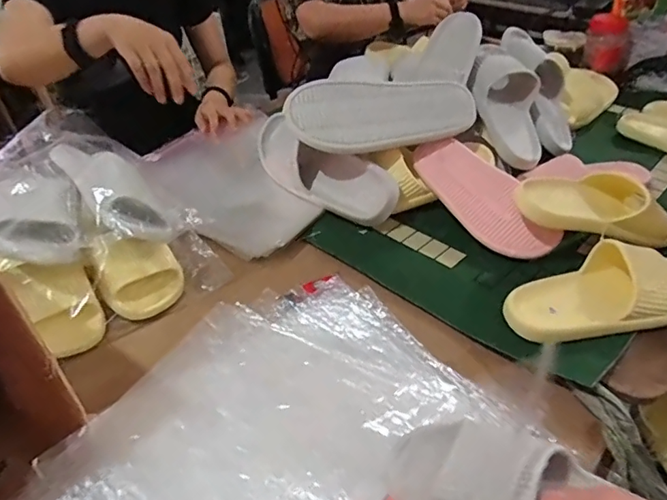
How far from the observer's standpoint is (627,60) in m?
1.275

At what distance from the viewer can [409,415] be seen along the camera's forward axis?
50.2cm

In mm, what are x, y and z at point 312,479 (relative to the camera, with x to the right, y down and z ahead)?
(-19, 218, 477)

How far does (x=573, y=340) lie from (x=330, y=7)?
1131mm

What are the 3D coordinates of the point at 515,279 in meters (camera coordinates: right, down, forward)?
(0.254, 0.041, 0.678)

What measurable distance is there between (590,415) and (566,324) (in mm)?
117

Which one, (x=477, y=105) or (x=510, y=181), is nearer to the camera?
(x=510, y=181)

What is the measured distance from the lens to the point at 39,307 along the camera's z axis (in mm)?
657

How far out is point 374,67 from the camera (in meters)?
1.005

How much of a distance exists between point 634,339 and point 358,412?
1.131 ft

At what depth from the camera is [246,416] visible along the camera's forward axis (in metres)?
0.534

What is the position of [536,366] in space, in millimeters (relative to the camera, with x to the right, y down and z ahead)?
(235, 134, 559)

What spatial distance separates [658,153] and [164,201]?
3.142 ft

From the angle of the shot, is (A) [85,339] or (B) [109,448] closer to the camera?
(B) [109,448]

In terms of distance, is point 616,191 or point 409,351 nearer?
point 409,351

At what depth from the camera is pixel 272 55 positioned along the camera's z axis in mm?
1761

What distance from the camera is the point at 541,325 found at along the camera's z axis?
59.1cm

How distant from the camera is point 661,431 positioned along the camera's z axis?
624 mm

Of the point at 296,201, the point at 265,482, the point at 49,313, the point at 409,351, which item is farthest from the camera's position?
the point at 296,201

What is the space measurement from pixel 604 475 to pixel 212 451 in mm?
384

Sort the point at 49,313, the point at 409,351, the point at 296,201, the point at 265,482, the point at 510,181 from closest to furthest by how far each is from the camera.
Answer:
the point at 265,482, the point at 409,351, the point at 49,313, the point at 510,181, the point at 296,201

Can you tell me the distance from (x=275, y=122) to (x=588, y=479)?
73.4cm

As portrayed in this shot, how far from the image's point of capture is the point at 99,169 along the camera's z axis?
0.689 meters
